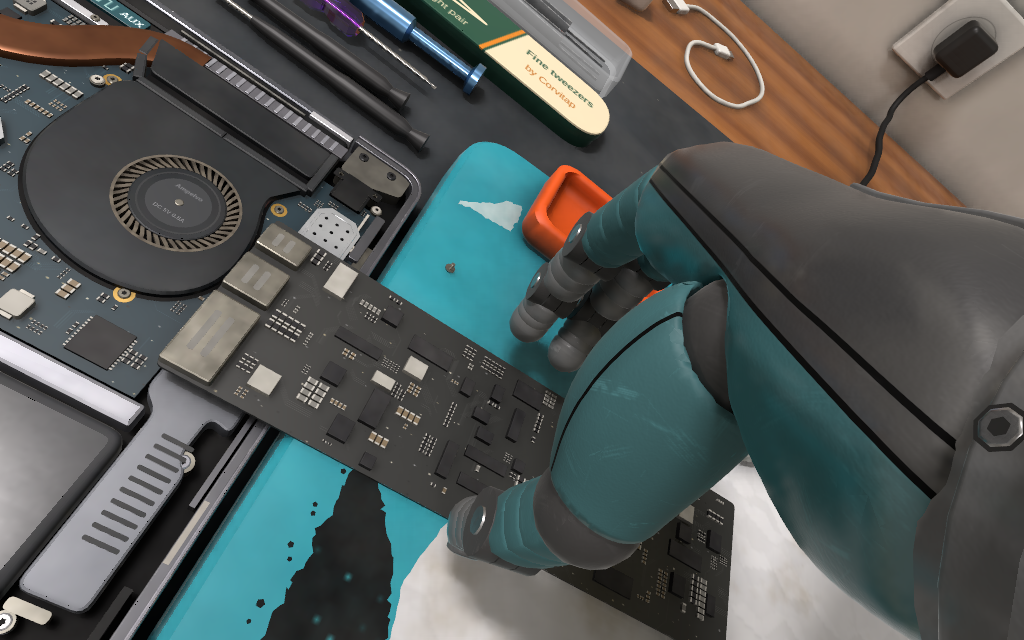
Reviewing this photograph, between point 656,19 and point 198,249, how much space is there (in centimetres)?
42.6

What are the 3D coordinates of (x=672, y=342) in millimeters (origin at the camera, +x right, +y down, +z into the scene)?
(24, 3, 88)

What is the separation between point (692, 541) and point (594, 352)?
161mm

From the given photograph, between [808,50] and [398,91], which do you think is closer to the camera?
[398,91]

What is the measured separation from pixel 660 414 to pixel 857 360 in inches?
1.28

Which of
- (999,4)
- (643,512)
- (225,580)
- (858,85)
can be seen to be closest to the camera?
(643,512)

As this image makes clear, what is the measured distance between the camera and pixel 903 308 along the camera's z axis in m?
0.060

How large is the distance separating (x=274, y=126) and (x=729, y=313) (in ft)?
0.651

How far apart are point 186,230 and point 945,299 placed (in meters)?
0.198

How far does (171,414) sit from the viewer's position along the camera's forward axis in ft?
0.537

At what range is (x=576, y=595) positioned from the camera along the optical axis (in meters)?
0.195

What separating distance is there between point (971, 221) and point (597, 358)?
2.06 inches

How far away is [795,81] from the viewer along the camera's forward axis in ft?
1.909

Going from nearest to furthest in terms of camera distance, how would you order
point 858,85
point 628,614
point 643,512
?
1. point 643,512
2. point 628,614
3. point 858,85

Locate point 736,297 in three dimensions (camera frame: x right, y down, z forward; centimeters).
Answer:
(3.1, -0.3, 8.1)

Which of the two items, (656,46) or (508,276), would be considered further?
(656,46)

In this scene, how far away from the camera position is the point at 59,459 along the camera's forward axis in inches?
5.78

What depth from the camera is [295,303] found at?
18.9cm

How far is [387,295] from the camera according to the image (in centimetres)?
20.8

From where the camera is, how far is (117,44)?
0.205 m

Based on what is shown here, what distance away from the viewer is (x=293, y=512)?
6.42 inches

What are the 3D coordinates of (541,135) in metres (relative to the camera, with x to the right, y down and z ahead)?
(0.016, -0.103, 0.330)
